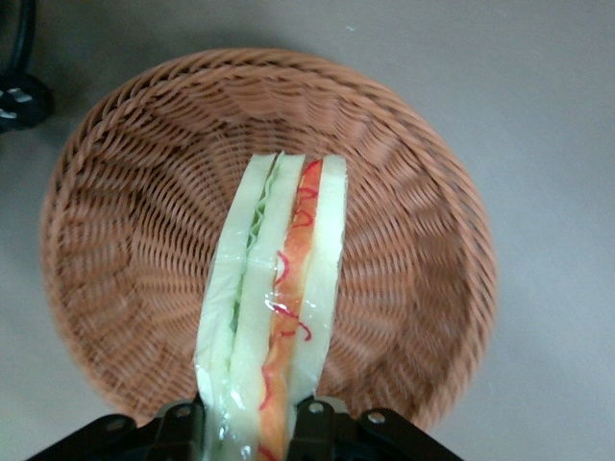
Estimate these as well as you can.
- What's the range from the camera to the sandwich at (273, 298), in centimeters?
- roughly 12.9 cm
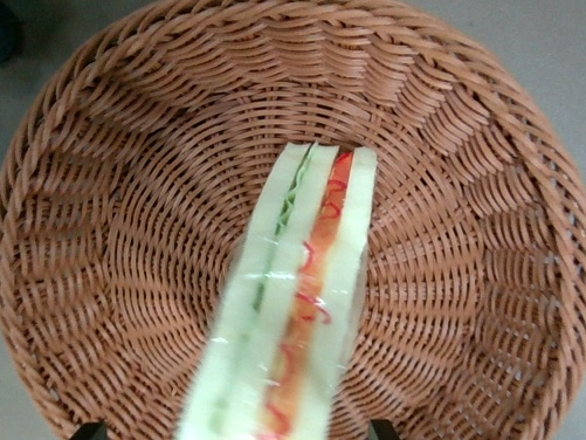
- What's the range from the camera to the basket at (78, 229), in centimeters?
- roughly 25.4 cm
